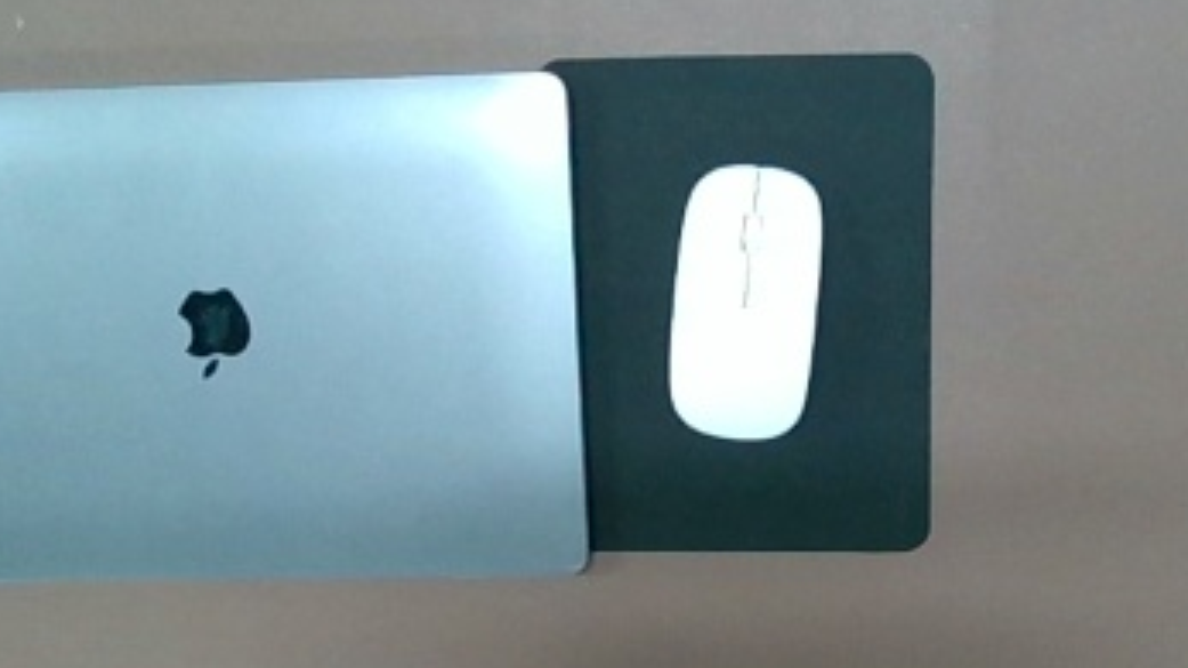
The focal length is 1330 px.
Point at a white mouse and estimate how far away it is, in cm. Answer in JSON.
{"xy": [748, 265], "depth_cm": 54.4}
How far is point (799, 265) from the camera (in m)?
0.54
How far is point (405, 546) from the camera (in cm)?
56.6
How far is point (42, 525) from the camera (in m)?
0.58
